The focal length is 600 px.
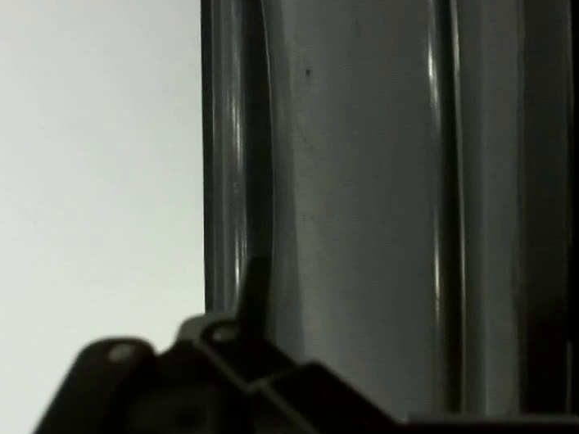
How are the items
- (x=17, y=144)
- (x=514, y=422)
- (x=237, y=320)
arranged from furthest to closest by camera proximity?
(x=17, y=144)
(x=237, y=320)
(x=514, y=422)

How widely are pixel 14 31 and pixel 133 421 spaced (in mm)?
618

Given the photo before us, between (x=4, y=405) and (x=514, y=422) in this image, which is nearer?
(x=514, y=422)

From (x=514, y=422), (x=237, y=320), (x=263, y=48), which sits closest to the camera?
(x=514, y=422)

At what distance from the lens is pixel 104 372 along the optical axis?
0.345 ft

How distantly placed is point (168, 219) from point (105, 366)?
0.591 metres

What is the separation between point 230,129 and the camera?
20.23 inches

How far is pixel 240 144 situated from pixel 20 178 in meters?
0.277

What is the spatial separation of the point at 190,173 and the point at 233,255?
0.197 m

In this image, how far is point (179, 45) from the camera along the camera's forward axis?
66.4cm

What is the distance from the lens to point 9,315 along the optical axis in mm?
660

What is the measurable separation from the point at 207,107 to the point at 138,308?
27.8 cm

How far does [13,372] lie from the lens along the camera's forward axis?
67.2 centimetres

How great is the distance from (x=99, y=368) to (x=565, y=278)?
0.101 metres

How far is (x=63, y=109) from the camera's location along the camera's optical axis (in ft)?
2.110

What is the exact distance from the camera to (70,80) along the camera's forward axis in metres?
0.641

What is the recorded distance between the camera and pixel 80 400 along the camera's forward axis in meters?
0.098

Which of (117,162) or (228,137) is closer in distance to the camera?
(228,137)

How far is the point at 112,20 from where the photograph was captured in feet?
2.116

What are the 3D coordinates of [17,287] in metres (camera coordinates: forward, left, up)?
(0.657, 0.293, -0.076)

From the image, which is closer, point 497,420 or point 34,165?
point 497,420

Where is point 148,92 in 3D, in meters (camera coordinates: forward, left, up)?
(0.662, 0.154, 0.136)

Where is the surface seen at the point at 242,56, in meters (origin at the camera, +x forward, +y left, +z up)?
(0.499, 0.038, 0.133)
